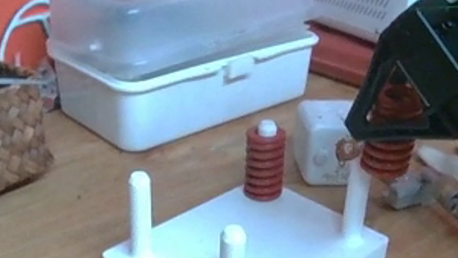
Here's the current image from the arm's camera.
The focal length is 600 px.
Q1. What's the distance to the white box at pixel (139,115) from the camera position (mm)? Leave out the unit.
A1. 534

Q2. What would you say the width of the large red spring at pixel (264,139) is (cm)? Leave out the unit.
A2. 2.8

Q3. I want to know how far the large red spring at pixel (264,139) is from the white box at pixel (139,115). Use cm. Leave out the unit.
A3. 14.2

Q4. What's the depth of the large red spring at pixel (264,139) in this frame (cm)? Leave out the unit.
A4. 43.3

